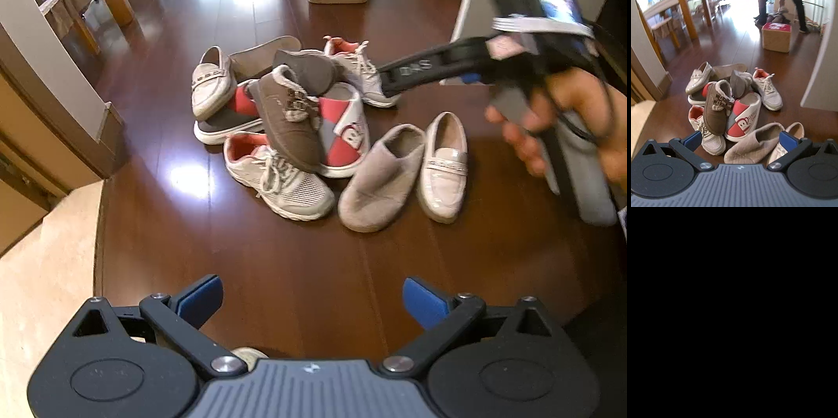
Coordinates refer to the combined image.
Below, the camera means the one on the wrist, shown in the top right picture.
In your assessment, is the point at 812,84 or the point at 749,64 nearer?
the point at 812,84

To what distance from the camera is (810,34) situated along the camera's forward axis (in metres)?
1.122

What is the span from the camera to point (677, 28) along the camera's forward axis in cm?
108.2

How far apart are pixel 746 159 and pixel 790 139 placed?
1.173ft

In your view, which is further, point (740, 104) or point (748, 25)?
point (748, 25)

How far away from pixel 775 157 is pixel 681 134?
0.443 m

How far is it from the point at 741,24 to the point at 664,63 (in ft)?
3.817

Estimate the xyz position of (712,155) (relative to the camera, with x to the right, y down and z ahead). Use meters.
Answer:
(-0.095, 0.217, 0.464)

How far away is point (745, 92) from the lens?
0.499 meters

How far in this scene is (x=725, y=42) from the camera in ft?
3.520

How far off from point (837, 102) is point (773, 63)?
1.780 ft

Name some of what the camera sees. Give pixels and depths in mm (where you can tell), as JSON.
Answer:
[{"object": "white sneaker", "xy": [710, 136], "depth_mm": 451}, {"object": "beige quilted slipper", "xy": [753, 146], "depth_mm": 402}, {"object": "brown buckled shoe", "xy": [716, 109], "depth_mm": 443}, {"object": "wooden table", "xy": [686, 19], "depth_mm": 1109}, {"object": "cream loafer", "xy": [793, 132]}]

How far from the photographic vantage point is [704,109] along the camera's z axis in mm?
464

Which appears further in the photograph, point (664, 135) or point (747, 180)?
point (664, 135)

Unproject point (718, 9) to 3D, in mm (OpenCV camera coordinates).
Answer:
(-419, -2240, 2149)

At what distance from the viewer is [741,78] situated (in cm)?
51.2

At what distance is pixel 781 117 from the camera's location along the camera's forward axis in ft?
1.715

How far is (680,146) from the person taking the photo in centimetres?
7.0
